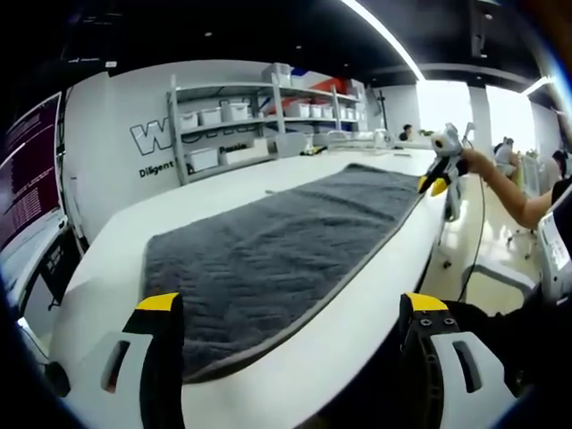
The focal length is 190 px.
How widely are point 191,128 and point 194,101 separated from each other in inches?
29.55

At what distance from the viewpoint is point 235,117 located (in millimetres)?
2161

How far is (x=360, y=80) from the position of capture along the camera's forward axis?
4.23m

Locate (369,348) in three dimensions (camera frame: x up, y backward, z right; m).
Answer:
(-0.104, -0.110, 0.062)

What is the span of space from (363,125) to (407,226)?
5.11m

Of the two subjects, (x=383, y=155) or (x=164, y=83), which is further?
(x=164, y=83)

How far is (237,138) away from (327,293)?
3.10 metres

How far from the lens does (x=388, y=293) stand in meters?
0.16

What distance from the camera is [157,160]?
2.08 meters

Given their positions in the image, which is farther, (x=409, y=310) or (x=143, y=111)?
(x=143, y=111)

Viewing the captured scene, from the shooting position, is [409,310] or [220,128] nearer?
[409,310]

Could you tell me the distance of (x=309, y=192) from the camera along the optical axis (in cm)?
47.9

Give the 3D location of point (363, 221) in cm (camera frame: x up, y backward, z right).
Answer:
(-1.2, -29.8, 12.2)

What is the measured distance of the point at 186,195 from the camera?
0.74 meters

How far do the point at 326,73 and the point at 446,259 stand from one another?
15.437 ft

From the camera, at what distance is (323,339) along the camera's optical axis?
12.8 centimetres

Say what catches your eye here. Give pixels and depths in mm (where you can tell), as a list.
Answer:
- white table [107, 250]
- dark screen [27, 179]
- dark grey towel [286, 237]: 285 mm

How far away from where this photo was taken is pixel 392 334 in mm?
115
